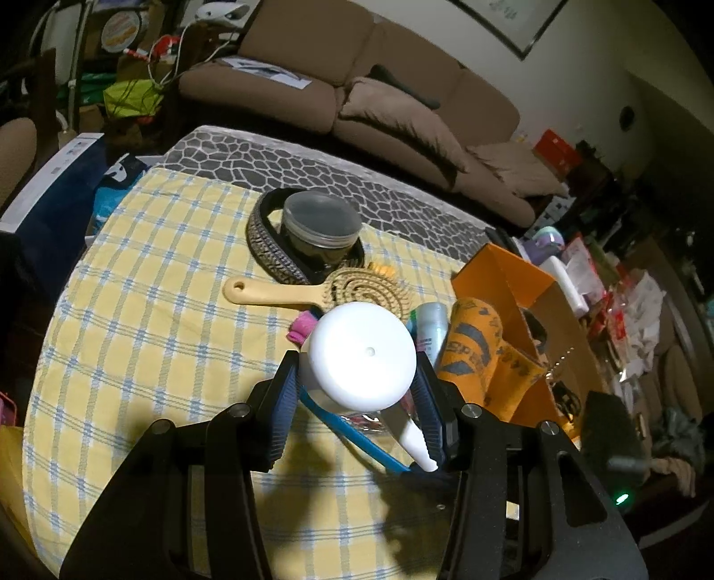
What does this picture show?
It shows a robotic-style gripper grasping a white object above a cluttered table in a living room.
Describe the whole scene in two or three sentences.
A black two-fingered gripper holds a white, round-topped object over a table covered with a yellow and blue checked cloth. On the table are a hairbrush, a jar, a patterned band and an open orange box with items in it. Behind the table is a brown sofa with cushions, and the right side of the room is cluttered.
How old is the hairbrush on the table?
The photo can't show how old the hairbrush is.
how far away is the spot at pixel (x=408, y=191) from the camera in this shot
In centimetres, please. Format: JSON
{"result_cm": 56.8}
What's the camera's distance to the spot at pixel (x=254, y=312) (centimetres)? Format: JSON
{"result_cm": 23.9}
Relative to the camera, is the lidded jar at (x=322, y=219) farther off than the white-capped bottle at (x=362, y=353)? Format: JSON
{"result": true}
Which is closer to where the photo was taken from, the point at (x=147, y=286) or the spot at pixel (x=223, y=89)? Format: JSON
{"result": "point at (x=147, y=286)"}
